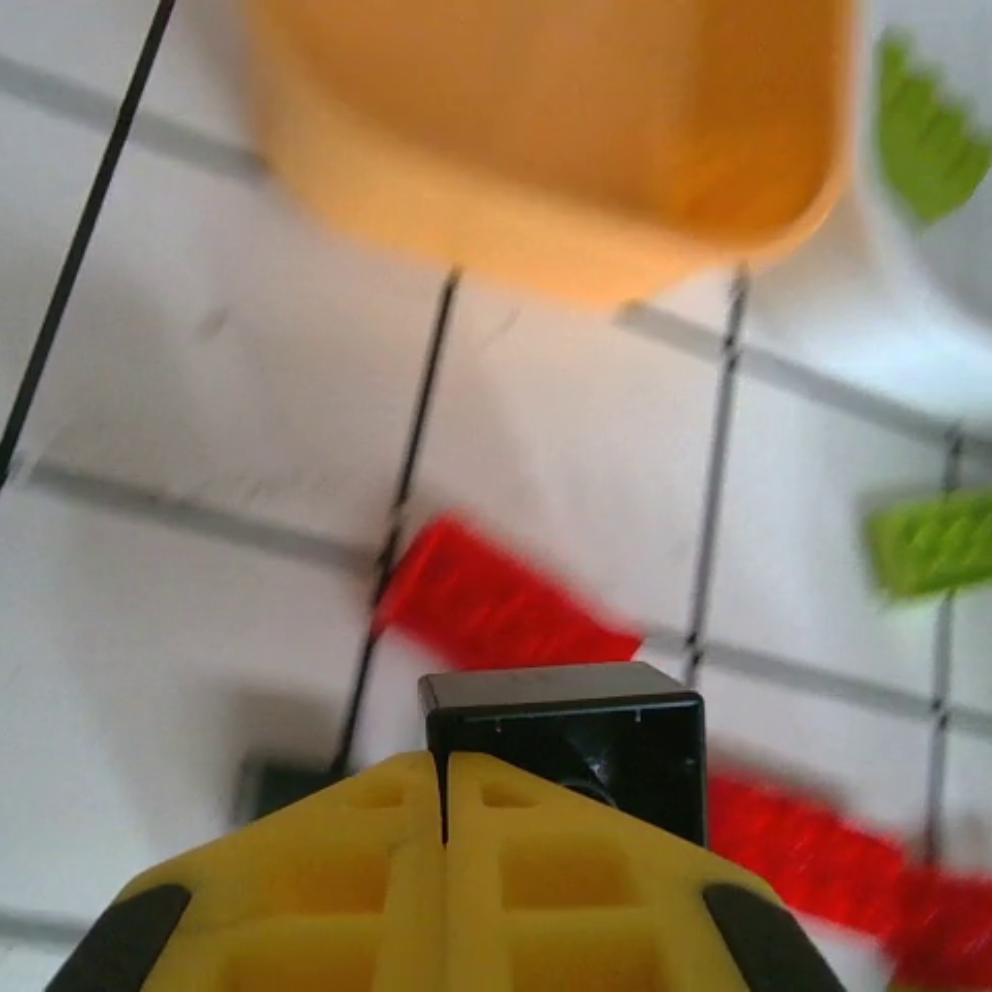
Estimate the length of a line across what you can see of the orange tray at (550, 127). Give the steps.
True span ≈ 15.4 cm
Edges: (261, 155), (850, 155)
Span in the image = 850 − 261 = 589 px
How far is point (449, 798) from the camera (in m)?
0.079
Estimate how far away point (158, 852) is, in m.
0.193
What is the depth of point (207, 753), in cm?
20.0
